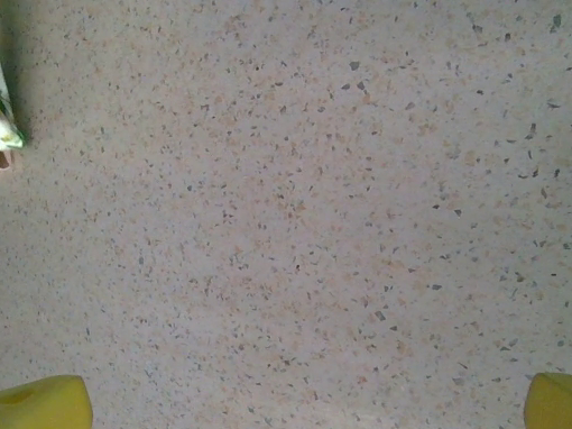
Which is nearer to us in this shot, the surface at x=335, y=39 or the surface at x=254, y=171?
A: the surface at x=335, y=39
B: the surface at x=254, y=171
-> A
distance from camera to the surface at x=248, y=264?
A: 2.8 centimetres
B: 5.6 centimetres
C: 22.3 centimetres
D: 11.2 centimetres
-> C
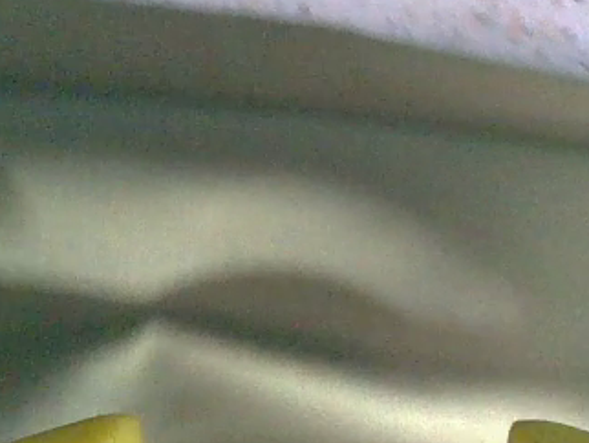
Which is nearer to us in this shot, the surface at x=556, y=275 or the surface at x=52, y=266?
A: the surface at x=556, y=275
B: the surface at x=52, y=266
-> B
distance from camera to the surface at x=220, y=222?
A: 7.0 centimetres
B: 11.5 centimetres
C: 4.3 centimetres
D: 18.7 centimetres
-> B
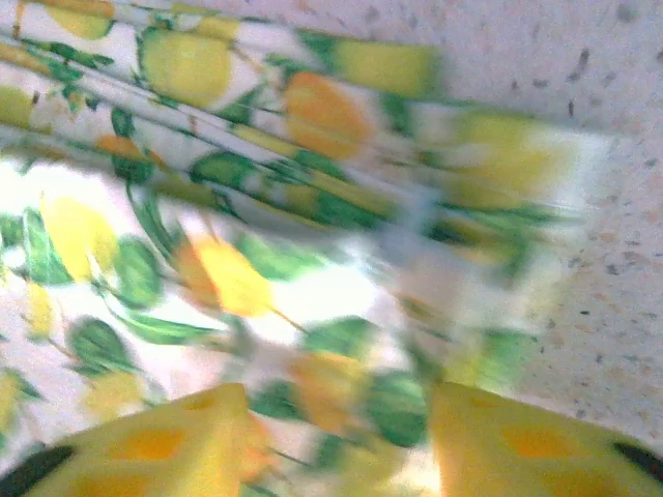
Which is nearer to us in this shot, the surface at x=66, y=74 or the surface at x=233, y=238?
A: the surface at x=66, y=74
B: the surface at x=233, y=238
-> B
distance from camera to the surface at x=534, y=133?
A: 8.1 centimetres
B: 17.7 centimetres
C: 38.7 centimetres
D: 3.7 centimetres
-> A
